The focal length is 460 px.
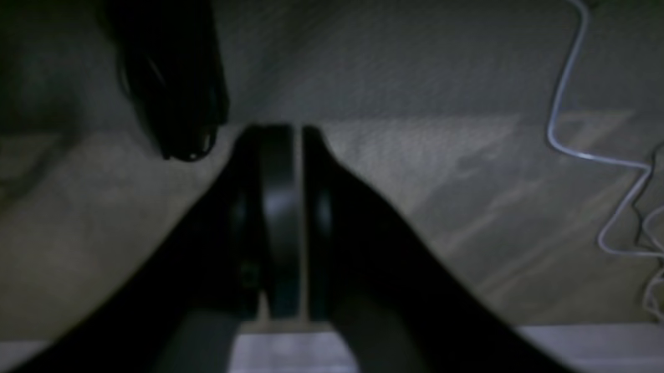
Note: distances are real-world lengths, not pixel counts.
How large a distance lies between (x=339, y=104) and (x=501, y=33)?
0.08m

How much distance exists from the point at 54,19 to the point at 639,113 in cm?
27.8

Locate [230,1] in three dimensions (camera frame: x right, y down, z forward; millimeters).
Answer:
(-42, -75, 185)

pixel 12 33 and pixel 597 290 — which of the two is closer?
pixel 12 33

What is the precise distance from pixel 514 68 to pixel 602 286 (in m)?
0.20

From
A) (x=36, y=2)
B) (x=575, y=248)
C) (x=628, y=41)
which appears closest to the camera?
(x=36, y=2)

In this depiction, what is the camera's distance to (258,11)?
190 mm

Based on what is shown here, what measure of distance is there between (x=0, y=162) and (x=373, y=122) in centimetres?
18.2

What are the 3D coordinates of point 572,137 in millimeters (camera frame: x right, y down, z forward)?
(126, -26, 253)

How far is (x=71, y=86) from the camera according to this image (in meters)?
0.19

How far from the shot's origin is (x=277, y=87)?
21.3 cm

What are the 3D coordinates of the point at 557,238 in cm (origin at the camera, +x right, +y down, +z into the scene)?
(14.2, 3.3, 30.2)

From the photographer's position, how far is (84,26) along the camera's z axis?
0.575 ft

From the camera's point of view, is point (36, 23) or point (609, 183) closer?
point (36, 23)

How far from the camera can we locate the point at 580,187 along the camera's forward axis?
0.906ft

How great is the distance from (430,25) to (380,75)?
0.098ft

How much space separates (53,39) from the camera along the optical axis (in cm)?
17.7

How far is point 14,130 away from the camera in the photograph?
0.20 metres

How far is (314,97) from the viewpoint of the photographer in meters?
0.22

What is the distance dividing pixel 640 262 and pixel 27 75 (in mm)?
378

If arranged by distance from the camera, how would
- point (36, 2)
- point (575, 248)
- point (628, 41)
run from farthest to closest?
point (575, 248), point (628, 41), point (36, 2)

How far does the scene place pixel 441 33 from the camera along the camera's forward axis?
0.679 ft
